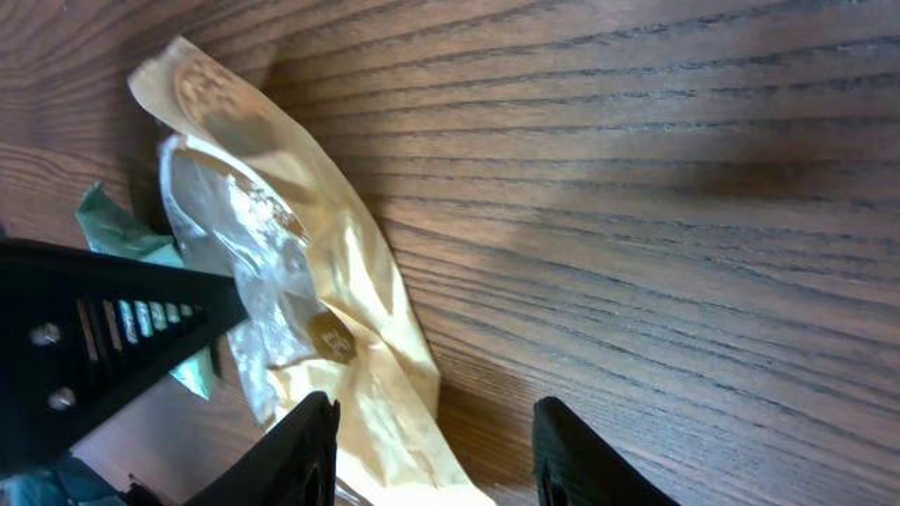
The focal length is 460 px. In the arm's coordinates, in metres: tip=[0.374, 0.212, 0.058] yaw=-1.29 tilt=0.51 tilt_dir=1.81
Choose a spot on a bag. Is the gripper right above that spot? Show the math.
Bag: pixel (273, 224)
Where the gripper would land: (545, 290)
Offset right in the image ≈ -0.096 m
Offset up in the image ≈ 0.012 m
Image right, in the arm's axes = (cos(yaw), sin(yaw)) = (cos(-1.29), sin(-1.29)) = (0.277, -0.961)
Image up, in the arm's axes = (-sin(yaw), cos(yaw)) = (0.961, 0.277)
Move = offset right × image right + offset up × image up = -0.096 × (0.277, -0.961) + 0.012 × (0.961, 0.277) = (-0.015, 0.096) m
Target = tip + move = (0.374, 0.212) + (-0.015, 0.096) = (0.359, 0.308) m
Distance to move = √((-0.015)² + 0.096²) = 0.097 m
Lined up (within 0.02 m)? 0.097 ≥ 0.02, so no
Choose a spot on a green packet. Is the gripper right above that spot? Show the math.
Green packet: pixel (120, 236)
Where the gripper would land: (545, 290)
Offset right in the image ≈ -0.213 m
Offset up in the image ≈ -0.016 m (measured parallel to the ground, though from here the point appears above the landing spot)
Image right, in the arm's axes = (cos(yaw), sin(yaw)) = (cos(-1.29), sin(-1.29)) = (0.277, -0.961)
Image up, in the arm's axes = (-sin(yaw), cos(yaw)) = (0.961, 0.277)
Move = offset right × image right + offset up × image up = -0.213 × (0.277, -0.961) + (-0.016) × (0.961, 0.277) = (-0.074, 0.200) m
Target = tip + move = (0.374, 0.212) + (-0.074, 0.200) = (0.300, 0.412) m
Distance to move = √((-0.074)² + 0.200²) = 0.213 m
Lined up (within 0.02 m)? 0.213 ≥ 0.02, so no
